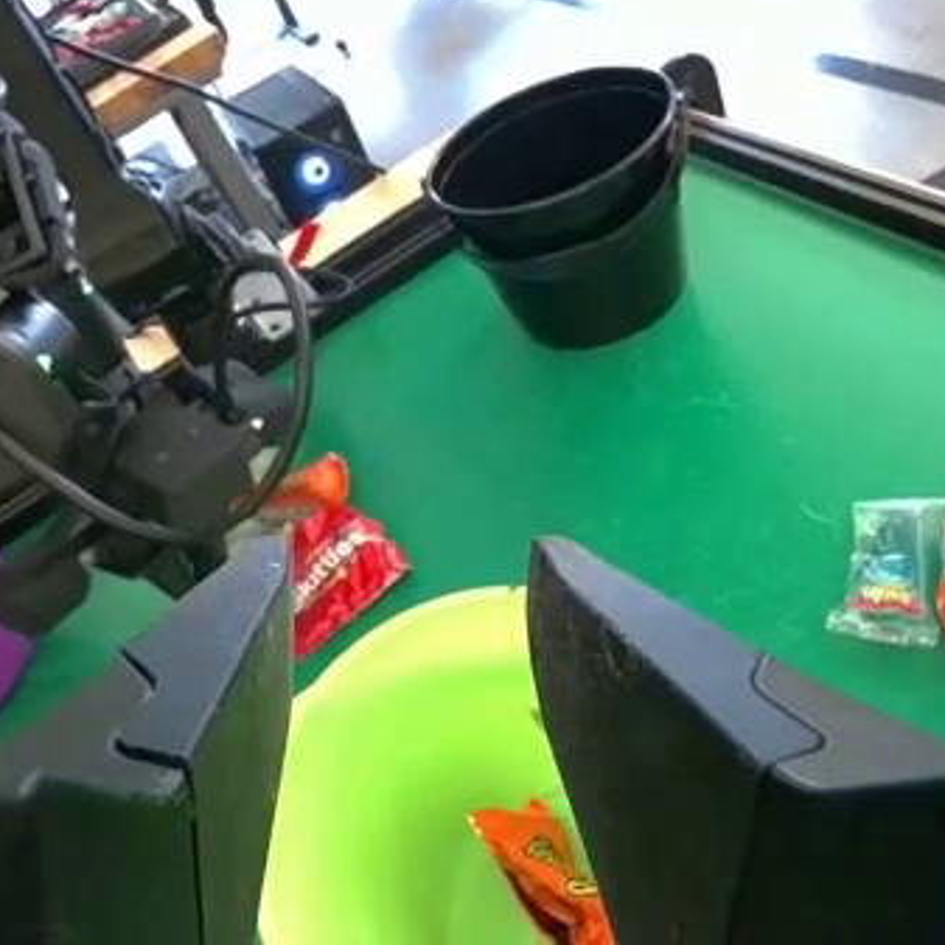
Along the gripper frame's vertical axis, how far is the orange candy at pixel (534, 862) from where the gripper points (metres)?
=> The gripper should go 0.22 m down.
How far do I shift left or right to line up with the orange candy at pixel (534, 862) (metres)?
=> Approximately 0.06 m right.
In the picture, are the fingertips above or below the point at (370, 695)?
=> In the picture, the fingertips are above the point at (370, 695).
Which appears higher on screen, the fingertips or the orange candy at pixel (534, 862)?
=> The fingertips are higher in the 2D image.
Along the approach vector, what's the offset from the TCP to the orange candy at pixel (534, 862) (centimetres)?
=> 17 cm forward.
